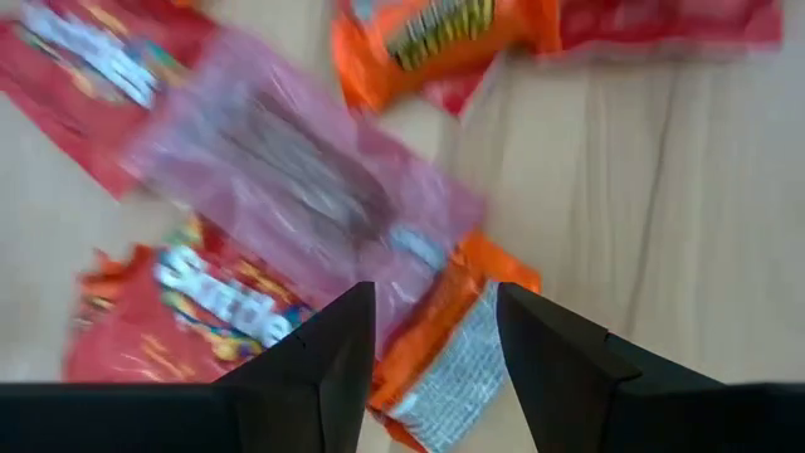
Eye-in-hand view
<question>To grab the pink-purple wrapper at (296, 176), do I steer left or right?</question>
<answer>left</answer>
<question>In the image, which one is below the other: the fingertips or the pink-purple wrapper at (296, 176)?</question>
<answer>the fingertips</answer>
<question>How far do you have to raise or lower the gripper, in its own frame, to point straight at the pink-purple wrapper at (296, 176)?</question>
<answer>up: 2.5 centimetres</answer>
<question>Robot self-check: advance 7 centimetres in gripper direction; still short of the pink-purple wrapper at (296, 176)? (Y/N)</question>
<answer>N</answer>
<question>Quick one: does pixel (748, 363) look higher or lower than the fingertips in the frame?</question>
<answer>lower</answer>
